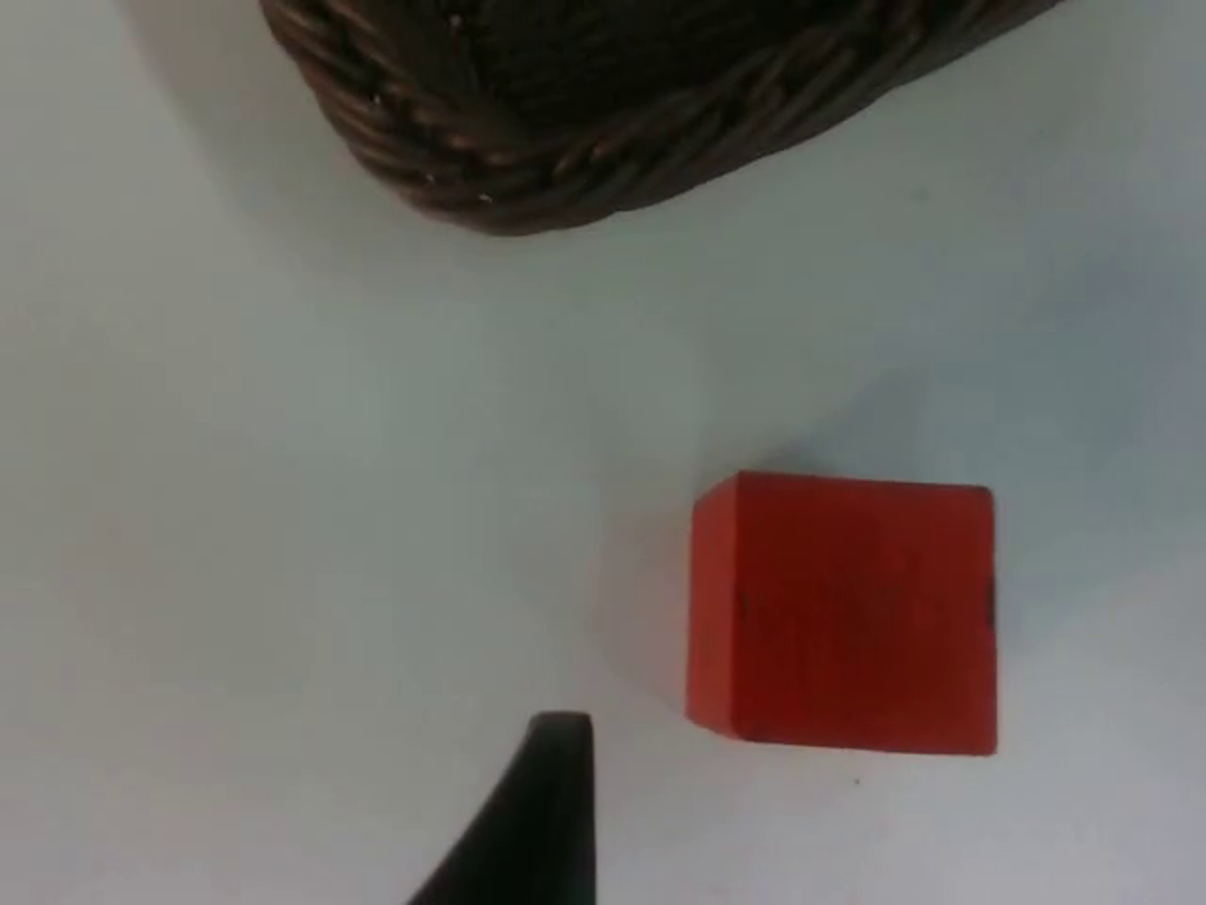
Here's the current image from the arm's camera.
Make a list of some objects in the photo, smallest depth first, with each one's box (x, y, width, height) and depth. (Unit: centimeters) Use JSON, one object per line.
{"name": "dark brown wicker basket", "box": [262, 0, 795, 234], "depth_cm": 19.4}
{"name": "red cube", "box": [688, 473, 309, 283], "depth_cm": 20.6}

